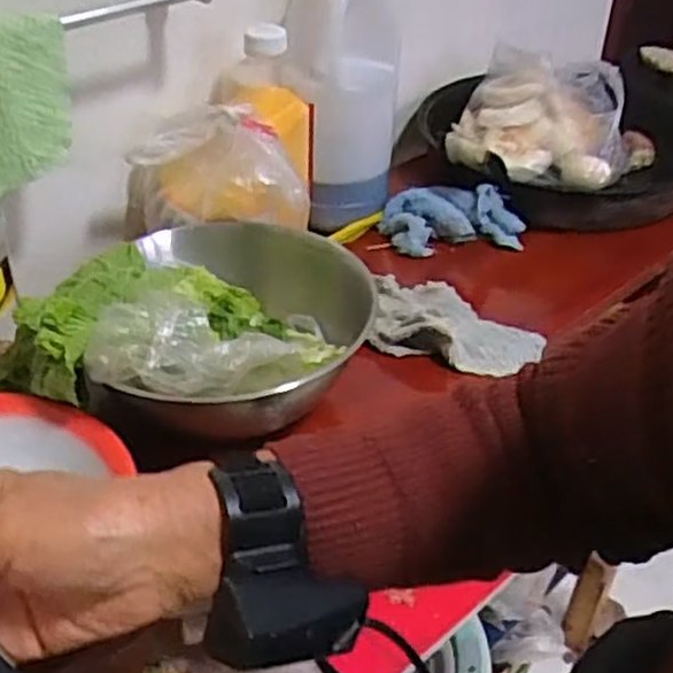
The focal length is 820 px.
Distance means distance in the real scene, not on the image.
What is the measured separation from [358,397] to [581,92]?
46.0 centimetres

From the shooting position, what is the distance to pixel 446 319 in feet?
2.345

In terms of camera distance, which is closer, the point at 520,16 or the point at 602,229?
the point at 602,229

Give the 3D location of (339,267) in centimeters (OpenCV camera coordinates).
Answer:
(0.2, -6.1, 72.2)

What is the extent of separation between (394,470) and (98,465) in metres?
0.274

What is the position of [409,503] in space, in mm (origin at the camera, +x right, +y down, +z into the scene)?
(33, 77, 382)

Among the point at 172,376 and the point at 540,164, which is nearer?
the point at 172,376

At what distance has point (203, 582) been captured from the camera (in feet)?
1.159

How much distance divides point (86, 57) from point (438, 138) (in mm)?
389

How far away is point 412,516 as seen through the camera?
1.253ft

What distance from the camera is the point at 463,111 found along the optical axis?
97.8 centimetres

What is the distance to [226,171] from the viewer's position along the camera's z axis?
71.1 cm

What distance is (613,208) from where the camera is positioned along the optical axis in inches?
34.45

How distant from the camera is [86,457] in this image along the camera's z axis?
0.580 metres

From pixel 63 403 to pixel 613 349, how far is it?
0.385 meters

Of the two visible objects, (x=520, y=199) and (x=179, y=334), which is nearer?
(x=179, y=334)

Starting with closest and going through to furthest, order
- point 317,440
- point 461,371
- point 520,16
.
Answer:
point 317,440 < point 461,371 < point 520,16

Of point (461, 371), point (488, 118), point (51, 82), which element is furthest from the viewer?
point (488, 118)

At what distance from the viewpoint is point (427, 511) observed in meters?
0.383

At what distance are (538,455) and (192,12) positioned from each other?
518mm

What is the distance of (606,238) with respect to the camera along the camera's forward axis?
87.8cm

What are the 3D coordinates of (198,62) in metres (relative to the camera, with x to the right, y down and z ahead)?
(-0.131, -0.260, 0.774)

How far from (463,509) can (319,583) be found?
0.255ft
